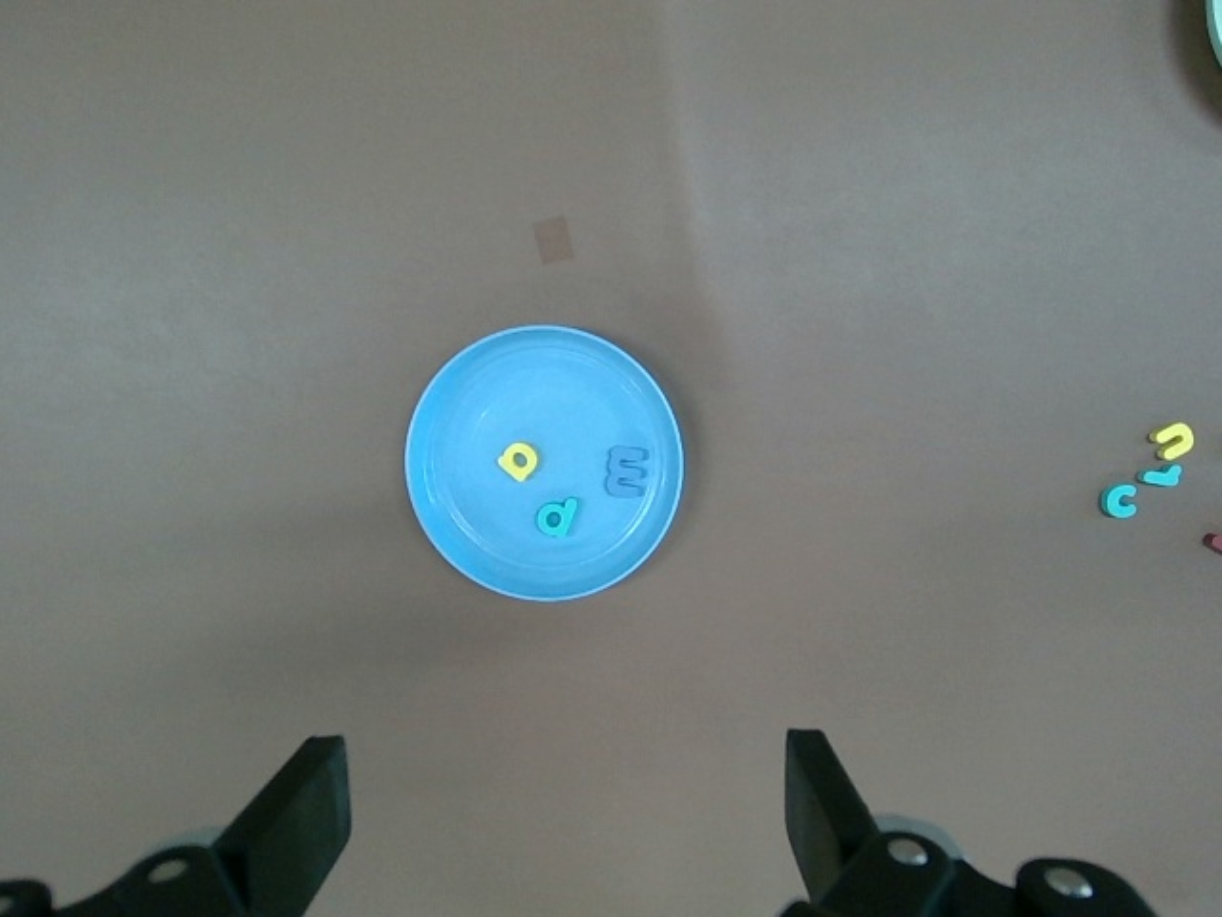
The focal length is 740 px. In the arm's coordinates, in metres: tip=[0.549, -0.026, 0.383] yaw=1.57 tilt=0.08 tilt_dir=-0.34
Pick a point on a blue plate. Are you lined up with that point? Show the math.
Blue plate: at (545, 447)
Spot straight below the gripper: (617, 465)
Offset right in the image ≈ -0.053 m
Offset up in the image ≈ 0.014 m
Image right, in the arm's axes = (cos(yaw), sin(yaw)) = (cos(1.57), sin(1.57)) = (0.001, 1.000)
Image up, in the arm's axes = (-sin(yaw), cos(yaw)) = (-1.000, 0.001)
Move = offset right × image right + offset up × image up = -0.053 × (0.001, 1.000) + 0.014 × (-1.000, 0.001) = (-0.014, -0.053) m
New position = tip + move = (0.549, -0.026) + (-0.014, -0.053) = (0.535, -0.079) m
Length of the move = √((-0.014)² + (-0.053)²) = 0.055 m
Lined up (within 0.02 m)? 0.055 ≥ 0.02, so no
